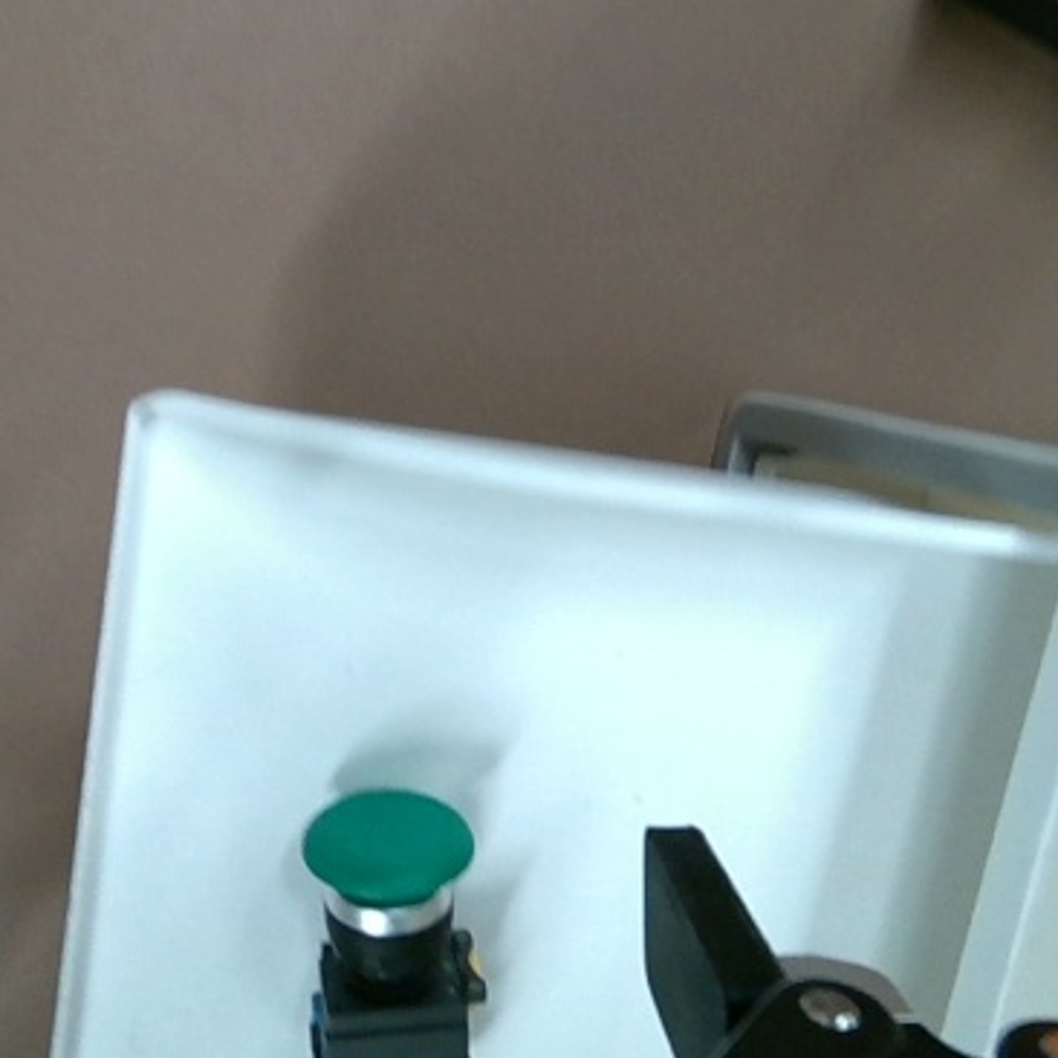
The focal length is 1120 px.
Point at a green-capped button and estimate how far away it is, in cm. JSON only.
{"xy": [385, 845], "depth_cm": 25.9}
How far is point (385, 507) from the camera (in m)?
0.273
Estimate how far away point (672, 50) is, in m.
0.331
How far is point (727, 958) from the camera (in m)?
0.116
